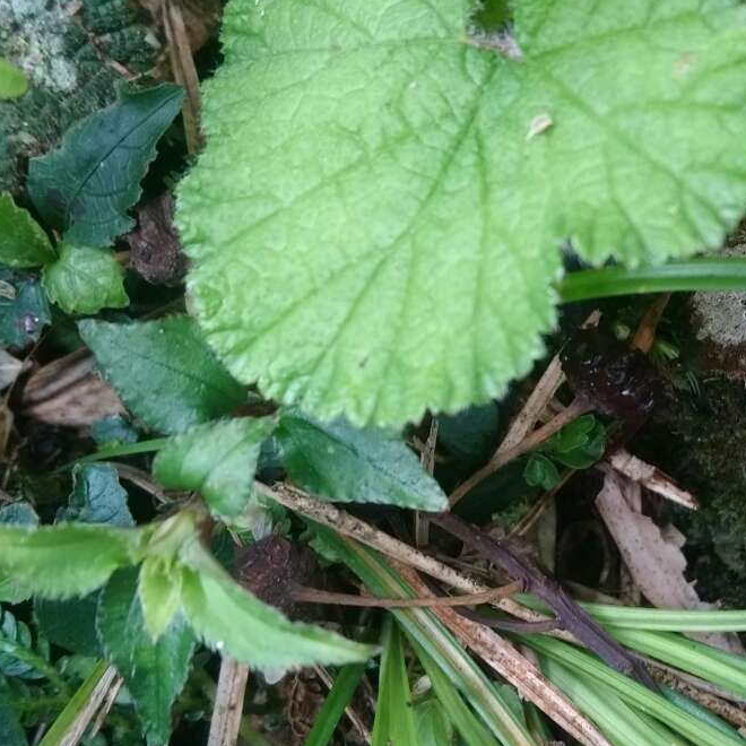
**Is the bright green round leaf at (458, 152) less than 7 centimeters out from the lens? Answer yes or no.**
no

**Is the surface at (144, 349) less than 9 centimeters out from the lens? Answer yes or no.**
no

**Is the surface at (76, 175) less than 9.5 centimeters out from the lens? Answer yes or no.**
no

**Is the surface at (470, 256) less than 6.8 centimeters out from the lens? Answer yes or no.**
no

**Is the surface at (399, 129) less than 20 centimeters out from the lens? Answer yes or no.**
yes

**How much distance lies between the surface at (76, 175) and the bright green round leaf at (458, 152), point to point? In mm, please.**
roughly 53 millimeters

